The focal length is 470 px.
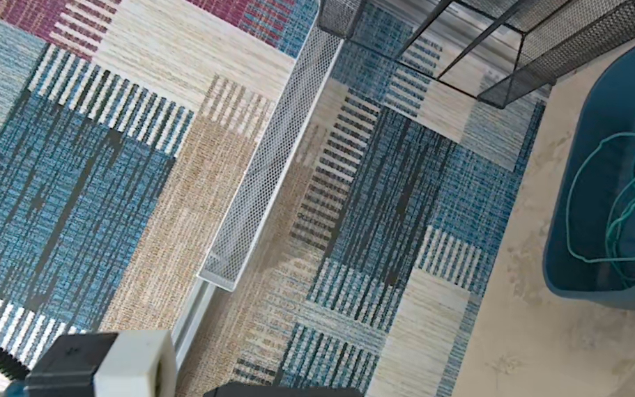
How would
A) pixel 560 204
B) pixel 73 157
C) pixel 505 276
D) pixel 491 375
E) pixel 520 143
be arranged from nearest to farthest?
pixel 560 204 → pixel 491 375 → pixel 505 276 → pixel 73 157 → pixel 520 143

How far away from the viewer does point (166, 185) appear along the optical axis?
2.418 ft

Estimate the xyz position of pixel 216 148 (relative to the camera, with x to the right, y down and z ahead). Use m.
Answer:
(-0.145, -0.071, 0.748)

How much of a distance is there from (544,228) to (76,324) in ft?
2.14

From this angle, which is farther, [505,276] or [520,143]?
[520,143]

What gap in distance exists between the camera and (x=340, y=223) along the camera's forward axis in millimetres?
753

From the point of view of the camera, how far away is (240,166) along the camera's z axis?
0.75 m

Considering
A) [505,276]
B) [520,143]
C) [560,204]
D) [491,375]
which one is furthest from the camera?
[520,143]

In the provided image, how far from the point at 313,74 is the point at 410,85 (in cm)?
17.7

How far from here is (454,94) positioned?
2.578 ft

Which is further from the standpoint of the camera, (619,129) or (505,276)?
(505,276)

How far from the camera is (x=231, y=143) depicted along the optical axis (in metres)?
0.75

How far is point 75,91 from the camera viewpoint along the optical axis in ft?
2.42

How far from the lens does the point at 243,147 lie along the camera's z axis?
75.2 centimetres

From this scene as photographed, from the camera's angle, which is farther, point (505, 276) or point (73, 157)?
point (73, 157)

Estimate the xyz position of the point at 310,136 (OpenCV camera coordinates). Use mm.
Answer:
(-5, -92, 760)

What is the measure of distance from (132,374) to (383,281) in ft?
1.94

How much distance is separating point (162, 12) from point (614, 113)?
64.1cm

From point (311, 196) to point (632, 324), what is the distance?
482mm

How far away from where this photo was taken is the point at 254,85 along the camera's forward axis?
76.1cm

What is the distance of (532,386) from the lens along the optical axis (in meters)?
0.49

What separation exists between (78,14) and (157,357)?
2.225 feet

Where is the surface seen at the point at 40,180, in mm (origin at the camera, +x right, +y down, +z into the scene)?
(-373, -23, 723)
